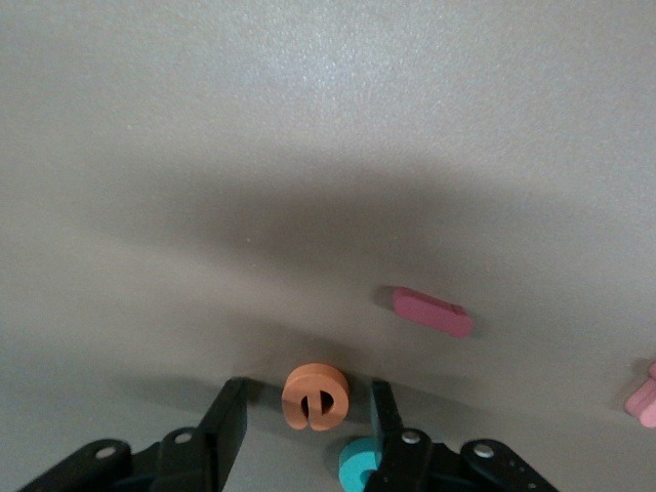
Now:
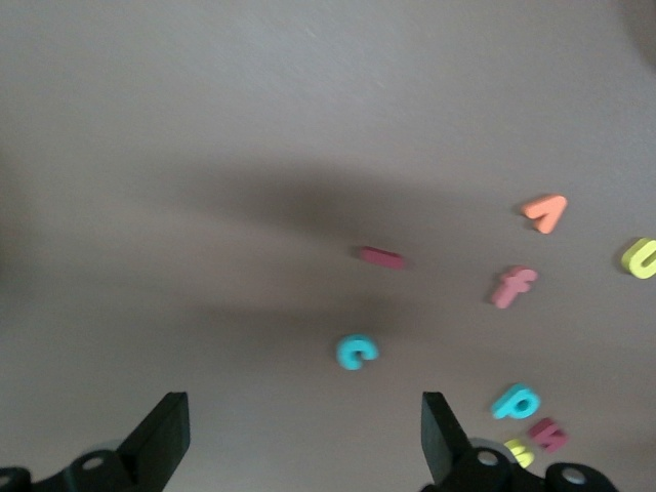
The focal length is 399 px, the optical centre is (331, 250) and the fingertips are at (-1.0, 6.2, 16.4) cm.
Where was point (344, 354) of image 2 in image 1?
[351, 472]
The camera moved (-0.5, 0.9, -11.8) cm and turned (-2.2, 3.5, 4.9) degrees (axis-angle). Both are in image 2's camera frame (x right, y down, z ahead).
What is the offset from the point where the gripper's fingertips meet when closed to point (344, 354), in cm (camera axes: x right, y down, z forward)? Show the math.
Same point in image 1: (351, 472)
Lens distortion: small
With the camera's turn undone = (351, 472) rotated by (2.2, -3.5, -4.9) degrees = (344, 450)
Disparity in y = 450 − 354 = 96 px
Pixels from centre = 450 − 250 = 200 px
Depth = (focal length × move down − pixels from centre × move ahead) / disparity = (399 × 0.9 − 200 × (-11.8)) / 96 = (359.1 − (-2360)) / 96 = 2719.1 / 96 = 28.3 cm
Right of the camera = (x − centre x) × depth / focal length = (344 − 331) × 28.3 / 399 = 0.9 cm
Down from the camera = (y − centre y) × depth / focal length = (354 − 250) × 28.3 / 399 = 7.4 cm
From the fingertips = (right, down, depth) − fingertips = (0.9, 7.4, 28.3) − (-1.0, 6.2, 16.4) = (1.9, 1.2, 11.9) cm
Is that point where the fingertips would close? no
